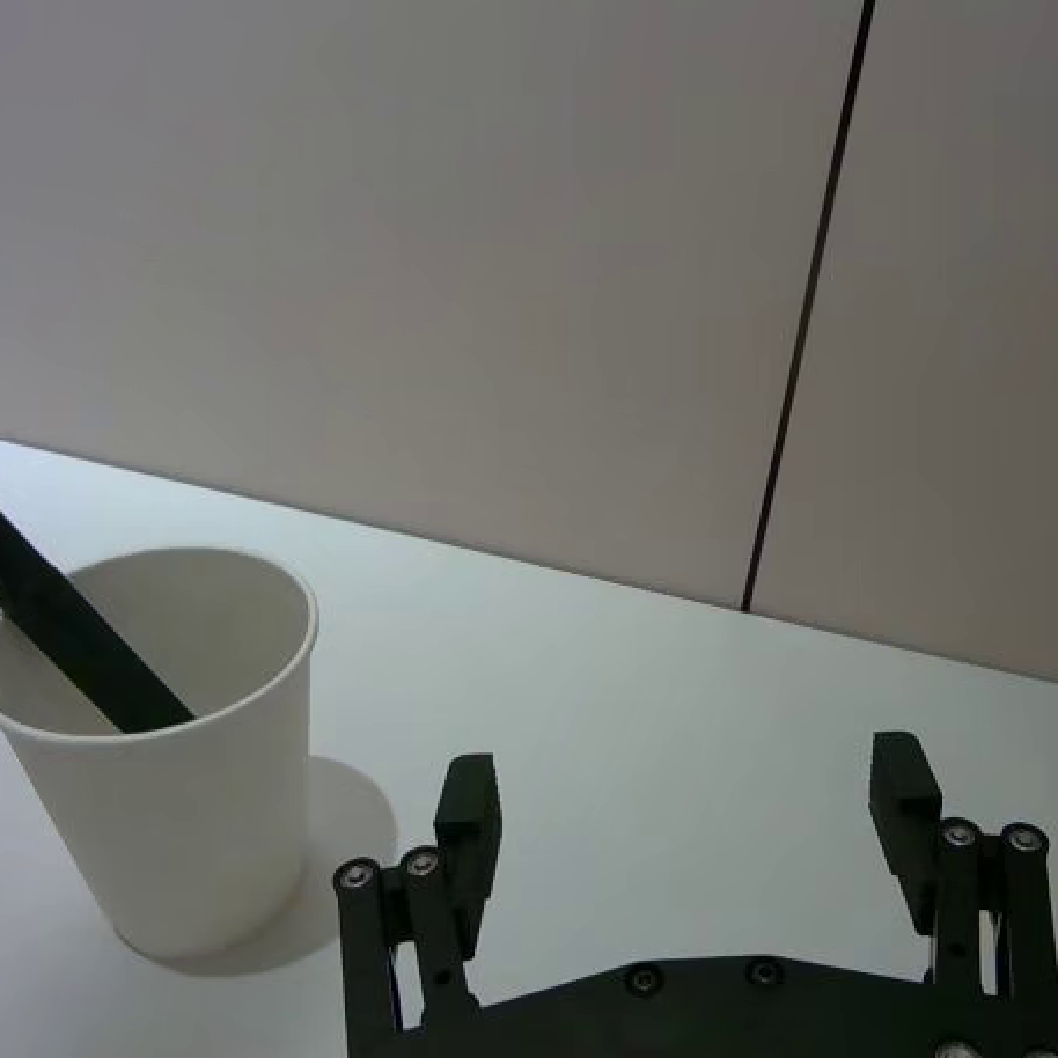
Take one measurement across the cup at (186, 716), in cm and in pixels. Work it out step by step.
Real size ≈ 13.1 cm
Edge pixels: (94, 566), (292, 890)
Apparent size = sqrt((292 - 94)^2 + (890 - 566)^2) = 380 px
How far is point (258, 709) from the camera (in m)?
0.254
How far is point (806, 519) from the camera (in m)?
0.464
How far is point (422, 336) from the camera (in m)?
0.458
